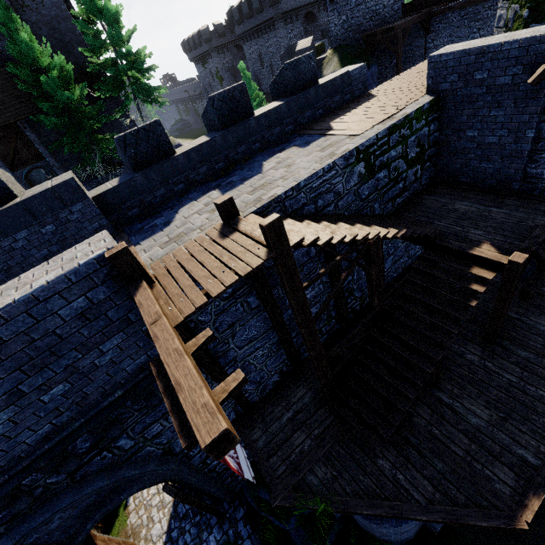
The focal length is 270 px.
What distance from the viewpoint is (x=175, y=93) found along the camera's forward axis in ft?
255

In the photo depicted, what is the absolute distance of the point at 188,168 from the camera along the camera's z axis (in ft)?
27.2

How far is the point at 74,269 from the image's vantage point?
417 centimetres

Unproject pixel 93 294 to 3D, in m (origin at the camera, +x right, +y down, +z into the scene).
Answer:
(-2.92, 0.35, 4.45)

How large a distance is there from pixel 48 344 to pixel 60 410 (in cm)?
145

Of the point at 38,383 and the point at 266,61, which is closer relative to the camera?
the point at 38,383

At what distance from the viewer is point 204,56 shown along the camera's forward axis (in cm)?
5059

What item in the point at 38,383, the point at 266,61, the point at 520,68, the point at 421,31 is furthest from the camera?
the point at 266,61

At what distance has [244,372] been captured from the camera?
8.12 m

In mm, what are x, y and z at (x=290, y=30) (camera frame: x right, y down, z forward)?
(2377, -31451, 35375)

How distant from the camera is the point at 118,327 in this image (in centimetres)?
491

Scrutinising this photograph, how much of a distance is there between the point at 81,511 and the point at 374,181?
508 inches

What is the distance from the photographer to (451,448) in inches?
266

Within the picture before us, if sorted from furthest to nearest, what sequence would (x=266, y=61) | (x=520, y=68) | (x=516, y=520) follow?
(x=266, y=61)
(x=520, y=68)
(x=516, y=520)

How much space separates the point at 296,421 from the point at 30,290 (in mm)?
7412

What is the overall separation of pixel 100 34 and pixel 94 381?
25.5 metres

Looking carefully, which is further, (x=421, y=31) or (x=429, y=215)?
(x=421, y=31)

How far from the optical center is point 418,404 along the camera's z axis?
7.66 m

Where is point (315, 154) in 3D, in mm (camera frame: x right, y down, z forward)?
(1207, -3310, 7648)

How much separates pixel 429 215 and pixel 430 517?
7818 millimetres

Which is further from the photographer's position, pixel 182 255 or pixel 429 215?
pixel 429 215

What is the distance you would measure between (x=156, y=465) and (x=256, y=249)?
6782 mm

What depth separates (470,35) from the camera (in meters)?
18.2
